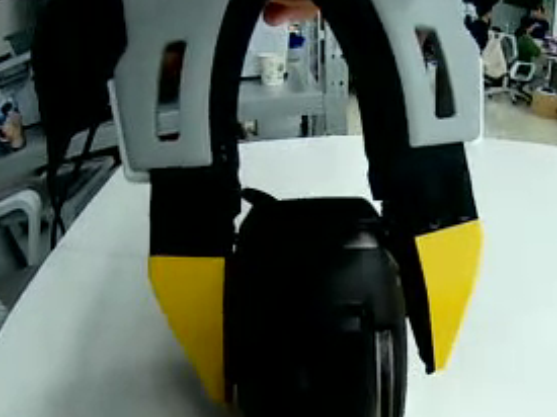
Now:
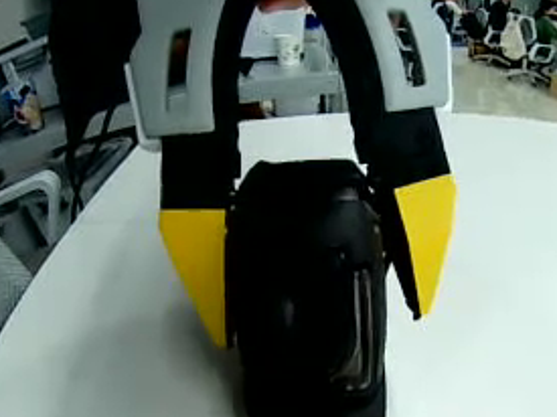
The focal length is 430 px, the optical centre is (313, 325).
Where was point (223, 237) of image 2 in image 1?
[222, 290]
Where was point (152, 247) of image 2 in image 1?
[139, 285]
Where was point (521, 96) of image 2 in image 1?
[502, 114]
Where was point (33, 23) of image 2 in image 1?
[17, 38]
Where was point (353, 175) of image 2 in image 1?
[369, 217]
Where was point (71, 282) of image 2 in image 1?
[52, 315]
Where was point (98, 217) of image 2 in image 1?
[79, 244]
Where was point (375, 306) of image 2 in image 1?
[397, 371]
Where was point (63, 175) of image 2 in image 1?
[44, 194]
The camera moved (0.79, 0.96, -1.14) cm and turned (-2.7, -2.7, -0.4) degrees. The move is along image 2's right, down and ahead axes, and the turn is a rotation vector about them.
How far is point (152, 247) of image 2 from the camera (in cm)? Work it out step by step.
Same point in image 1: (139, 285)
Lens distortion: too large to triangulate
Depth: about 25.5 cm
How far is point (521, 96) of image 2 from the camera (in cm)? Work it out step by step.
Same point in image 1: (502, 114)
Lens distortion: too large to triangulate
Depth: about 333.4 cm
